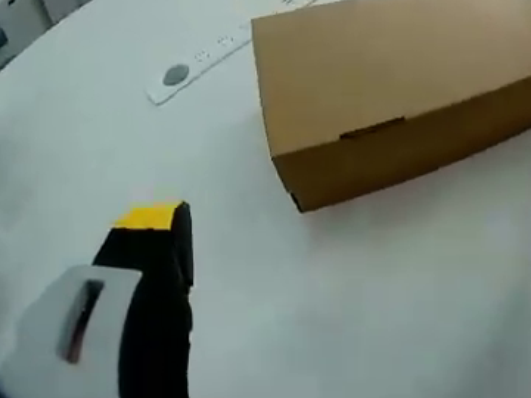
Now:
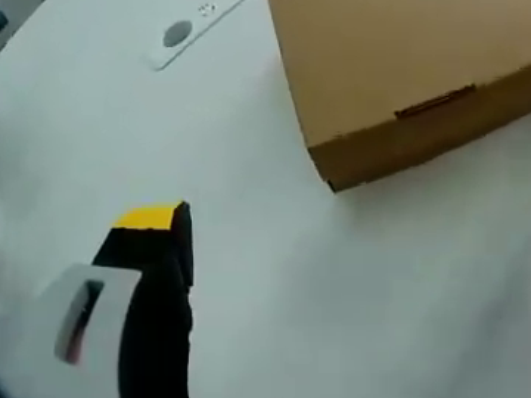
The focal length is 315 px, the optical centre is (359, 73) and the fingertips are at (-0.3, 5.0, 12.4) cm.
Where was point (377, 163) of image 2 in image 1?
[336, 183]
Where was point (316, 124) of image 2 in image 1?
[281, 139]
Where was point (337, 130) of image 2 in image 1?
[298, 144]
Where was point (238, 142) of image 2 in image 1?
[222, 168]
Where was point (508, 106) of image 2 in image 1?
[468, 136]
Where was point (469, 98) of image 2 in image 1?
[401, 128]
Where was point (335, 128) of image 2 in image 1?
[297, 143]
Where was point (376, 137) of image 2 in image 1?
[332, 156]
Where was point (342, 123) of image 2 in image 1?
[304, 139]
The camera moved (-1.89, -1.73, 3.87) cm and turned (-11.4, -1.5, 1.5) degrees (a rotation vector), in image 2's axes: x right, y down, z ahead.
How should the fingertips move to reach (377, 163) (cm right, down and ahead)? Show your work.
In image 1: (336, 183)
Lens distortion: too large to triangulate
Estimated depth ≈ 17.9 cm
Right of the camera ≈ 1.0 cm
Down from the camera ≈ 5.3 cm
From the fingertips = (right, down, depth) - fingertips = (1.0, 5.3, 17.9) - (-0.3, 5.0, 12.4) = (1.3, 0.3, 5.5) cm
Would the fingertips close on that exact spot? no
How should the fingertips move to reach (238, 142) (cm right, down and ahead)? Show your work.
In image 1: (222, 168)
Lens distortion: too large to triangulate
Estimated depth ≈ 23.4 cm
Right of the camera ≈ -9.7 cm
Down from the camera ≈ 5.5 cm
From the fingertips = (right, down, depth) - fingertips = (-9.7, 5.5, 23.4) - (-0.3, 5.0, 12.4) = (-9.4, 0.5, 11.0) cm
Would the fingertips close on that exact spot? no
